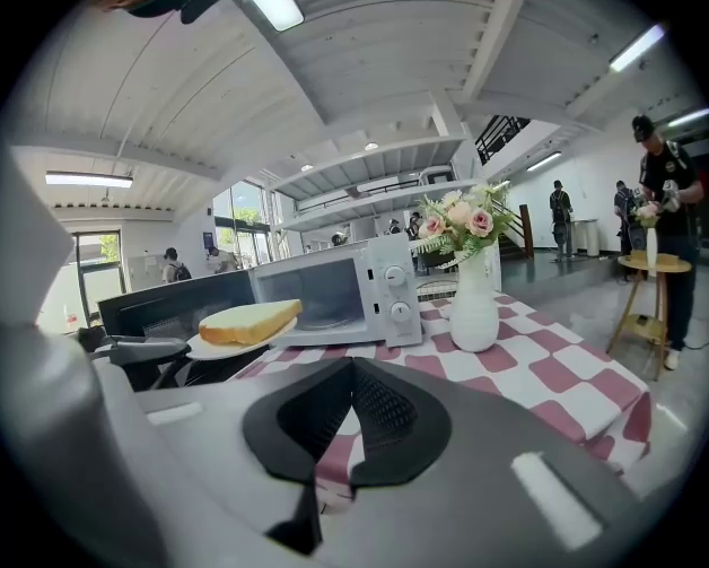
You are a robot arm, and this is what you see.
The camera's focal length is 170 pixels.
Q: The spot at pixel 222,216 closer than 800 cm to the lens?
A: yes
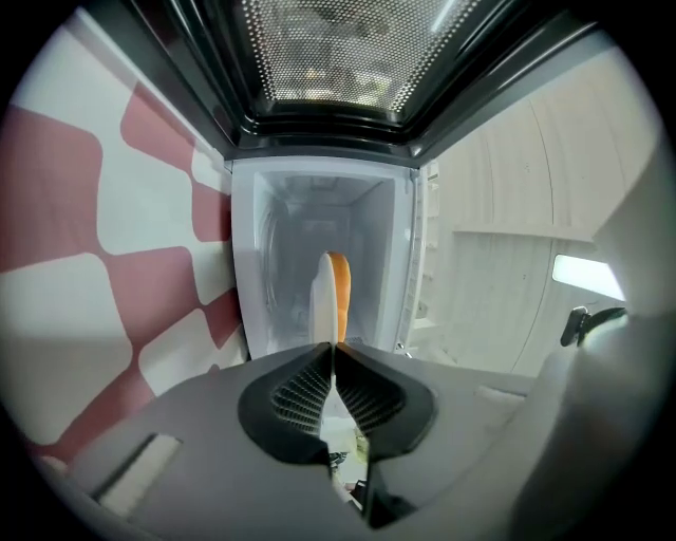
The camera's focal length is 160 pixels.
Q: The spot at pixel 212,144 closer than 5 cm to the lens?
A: no
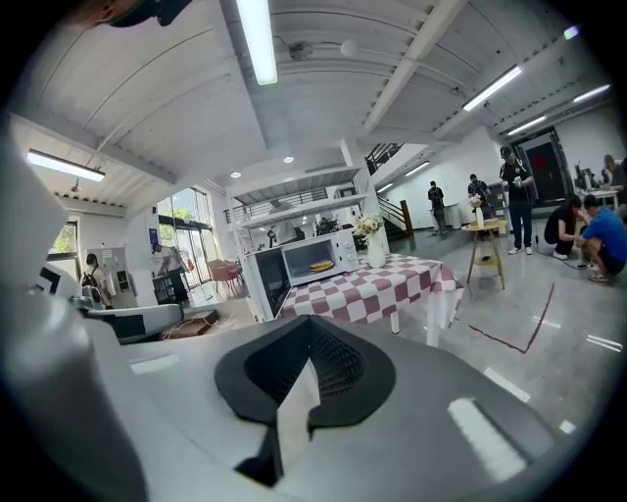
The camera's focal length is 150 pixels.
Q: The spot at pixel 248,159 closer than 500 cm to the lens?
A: yes
